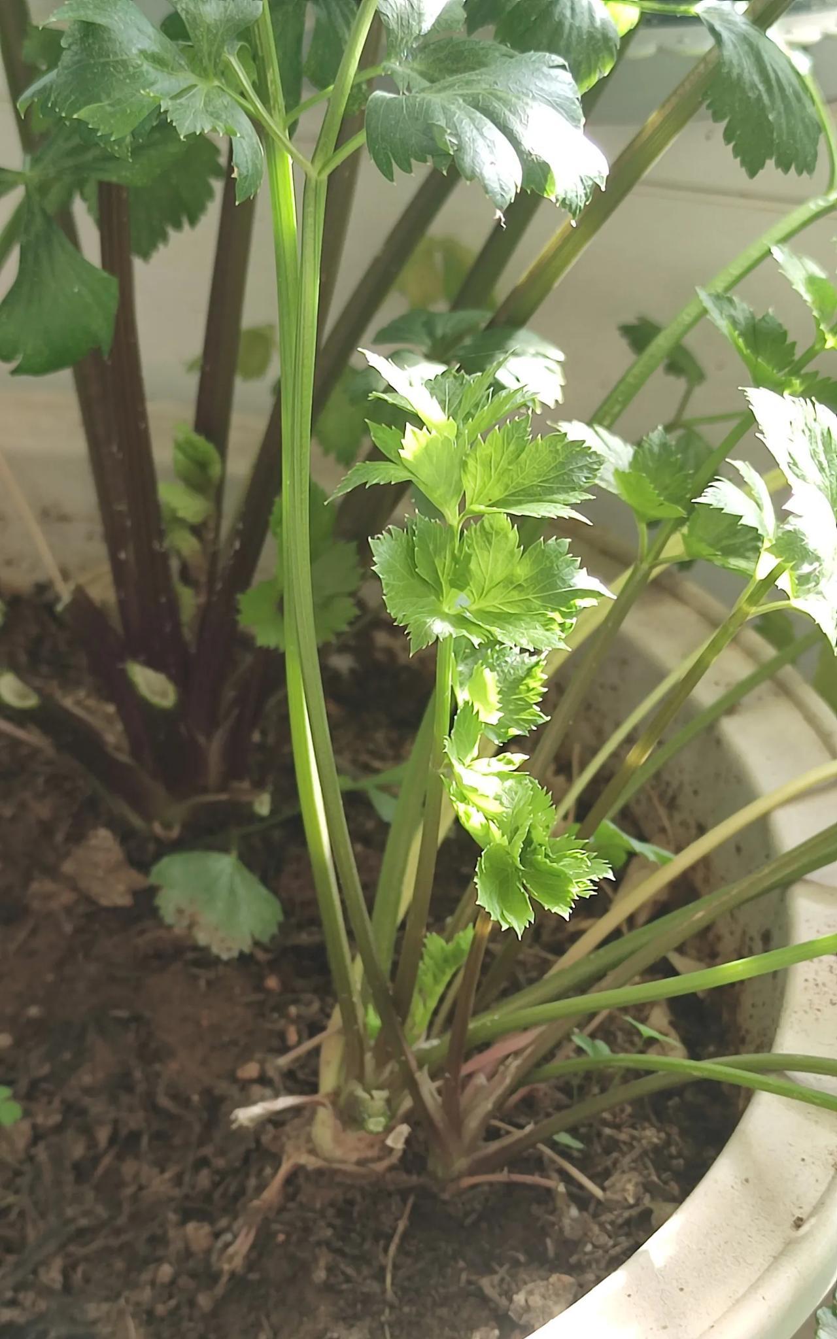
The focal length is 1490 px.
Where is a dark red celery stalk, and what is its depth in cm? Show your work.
Pixel: (134, 471)
Endpoints: (106, 182), (154, 668)
Span in the image = sqrt((154 - 106)^2 + (668 - 182)^2) = 488 px
Actual span ≈ 16.1 cm
Depth = focal length * actual span / span in the image = 1490 * 16.1 / 488 = 49.2 cm
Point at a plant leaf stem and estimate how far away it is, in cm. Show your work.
Pixel: (427, 833)
Endpoints: (403, 1015), (452, 637)
Span in the image = sqrt((452 - 403)^2 + (1015 - 637)^2) = 381 px
Actual span ≈ 9.6 cm
Depth = focal length * actual span / span in the image = 1490 * 9.6 / 381 = 37.5 cm
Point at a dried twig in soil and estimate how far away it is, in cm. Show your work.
Pixel: (503, 1181)
Endpoints: (450, 1183), (554, 1181)
Span in the image = sqrt((554 - 450)^2 + (1183 - 1181)^2) = 104 px
Actual span ≈ 3.1 cm
Depth = focal length * actual span / span in the image = 1490 * 3.1 / 104 = 44.4 cm
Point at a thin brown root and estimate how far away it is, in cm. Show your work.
Pixel: (257, 1219)
Endpoints: (216, 1295), (295, 1154)
Span in the image = sqrt((295 - 216)^2 + (1295 - 1154)^2) = 162 px
Actual span ≈ 4.7 cm
Depth = focal length * actual span / span in the image = 1490 * 4.7 / 162 = 43.2 cm
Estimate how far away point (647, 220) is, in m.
0.56
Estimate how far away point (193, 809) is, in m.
0.54
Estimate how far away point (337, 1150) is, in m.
0.44
